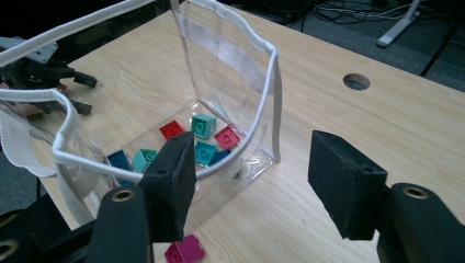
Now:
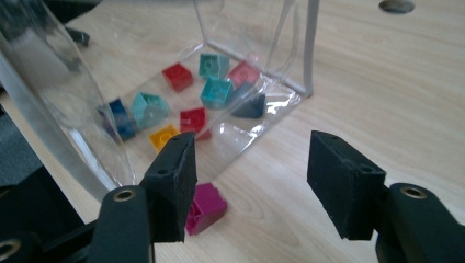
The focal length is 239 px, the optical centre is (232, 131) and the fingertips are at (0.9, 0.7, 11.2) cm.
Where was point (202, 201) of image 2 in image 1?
[184, 251]
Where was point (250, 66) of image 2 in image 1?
[232, 130]
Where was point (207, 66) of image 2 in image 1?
[198, 127]
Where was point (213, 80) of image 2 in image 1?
[201, 143]
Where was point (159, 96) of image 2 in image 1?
[156, 151]
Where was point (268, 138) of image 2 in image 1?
[241, 197]
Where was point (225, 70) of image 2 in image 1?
[212, 131]
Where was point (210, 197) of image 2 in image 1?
[191, 248]
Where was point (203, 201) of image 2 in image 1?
[185, 251]
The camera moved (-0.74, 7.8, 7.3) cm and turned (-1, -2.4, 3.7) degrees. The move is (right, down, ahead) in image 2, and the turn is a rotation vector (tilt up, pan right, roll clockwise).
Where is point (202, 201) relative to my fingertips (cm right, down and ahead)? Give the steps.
In image 1: (184, 251)
Lens distortion: small
Corrected for the turn = (184, 251) rotated by (1, 2.4, -3.7) degrees = (202, 248)
Parallax in y = 248 - 201 = 47 px
Pixels from centre = 248 - 131 = 117 px
Depth = (focal length * move down - pixels from centre * move ahead) / parallax = (239 * 7.8 - 117 * 7.3) / 47 = (1864.2 - 854.1) / 47 = 1010.1 / 47 = 21.5 cm
Right of the camera = (x - centre x) * depth / focal length = (202 - 232) * 21.5 / 239 = -2.7 cm
Down from the camera = (y - centre y) * depth / focal length = (201 - 131) * 21.5 / 239 = 6.3 cm
From the fingertips = (right, down, depth) - fingertips = (-2.7, 6.3, 21.5) - (0.9, 0.7, 11.2) = (-3.6, 5.6, 10.3) cm
If I closed now, would that point be between the fingertips? no
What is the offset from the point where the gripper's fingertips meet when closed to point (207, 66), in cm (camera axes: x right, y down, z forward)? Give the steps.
In image 1: (198, 127)
Lens distortion: small
Corrected for the turn = (198, 127) rotated by (1, 2.4, -3.7) degrees = (208, 125)
Parallax in y = 125 - 66 = 59 px
Pixels from centre = 125 - 131 = -6 px
Depth = (focal length * move down - pixels from centre * move ahead) / parallax = (239 * 7.8 - (-6) * 7.3) / 59 = (1864.2 - (-43.8)) / 59 = 1908 / 59 = 32.3 cm
Right of the camera = (x - centre x) * depth / focal length = (207 - 232) * 32.3 / 239 = -3.4 cm
Down from the camera = (y - centre y) * depth / focal length = (66 - 131) * 32.3 / 239 = -8.8 cm
From the fingertips = (right, down, depth) - fingertips = (-3.4, -8.8, 32.3) - (0.9, 0.7, 11.2) = (-4.3, -9.5, 21.1) cm
If I closed now, would that point be between the fingertips? no
